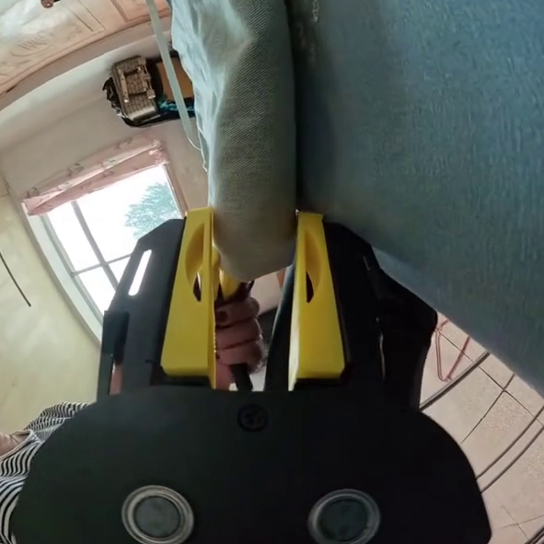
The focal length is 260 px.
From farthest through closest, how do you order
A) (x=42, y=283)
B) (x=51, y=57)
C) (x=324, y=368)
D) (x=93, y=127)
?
(x=42, y=283) → (x=93, y=127) → (x=51, y=57) → (x=324, y=368)

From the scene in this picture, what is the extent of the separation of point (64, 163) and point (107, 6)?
241.3 cm

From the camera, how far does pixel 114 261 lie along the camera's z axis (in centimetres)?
363.9

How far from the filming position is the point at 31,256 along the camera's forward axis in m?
2.894

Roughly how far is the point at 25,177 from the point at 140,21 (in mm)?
2812

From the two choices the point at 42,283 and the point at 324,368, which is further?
the point at 42,283

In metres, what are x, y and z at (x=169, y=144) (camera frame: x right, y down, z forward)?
(-1.298, -1.564, 2.842)

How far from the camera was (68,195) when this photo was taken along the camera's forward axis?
2755 mm

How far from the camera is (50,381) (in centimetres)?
264.3

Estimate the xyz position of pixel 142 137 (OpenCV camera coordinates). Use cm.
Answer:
(-162.1, -161.0, 266.6)

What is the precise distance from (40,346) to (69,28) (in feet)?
12.285

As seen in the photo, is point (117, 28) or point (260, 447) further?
point (117, 28)

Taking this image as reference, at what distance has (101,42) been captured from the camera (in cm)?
123.7

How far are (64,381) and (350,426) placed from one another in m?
4.475

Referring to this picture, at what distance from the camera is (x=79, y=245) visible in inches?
132.03

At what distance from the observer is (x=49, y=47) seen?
3.004ft

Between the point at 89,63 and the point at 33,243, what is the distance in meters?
3.021

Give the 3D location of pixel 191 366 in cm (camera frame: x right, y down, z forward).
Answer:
(-2.1, 2.6, 6.5)

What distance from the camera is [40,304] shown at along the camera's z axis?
291.6 centimetres

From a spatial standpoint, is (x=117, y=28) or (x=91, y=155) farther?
(x=91, y=155)

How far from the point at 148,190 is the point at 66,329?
103.44 inches

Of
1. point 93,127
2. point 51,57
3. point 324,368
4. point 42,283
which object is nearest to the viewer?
point 324,368

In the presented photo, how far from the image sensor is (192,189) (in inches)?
127.40
